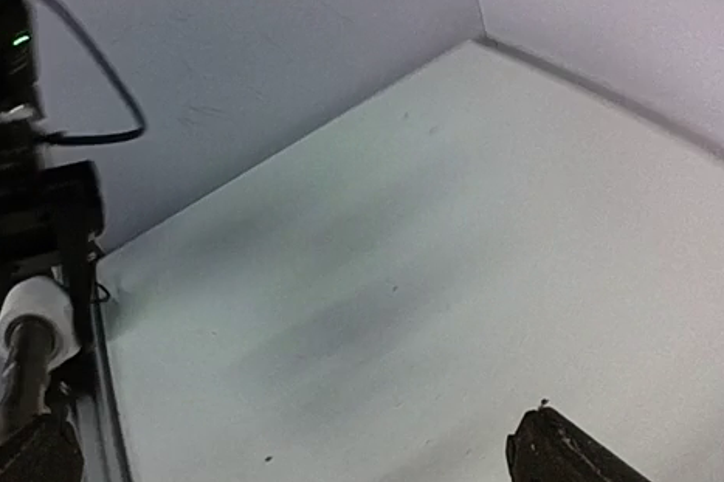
(1) Work out how far left or right the fitting at column 39, row 310 is from the claw. In cm, please.
Solution: left 12.8 centimeters
(2) If the gripper moves 8.5 centimeters in the direction it points, is it still short of the fitting at column 39, row 310, or not?
Solution: yes
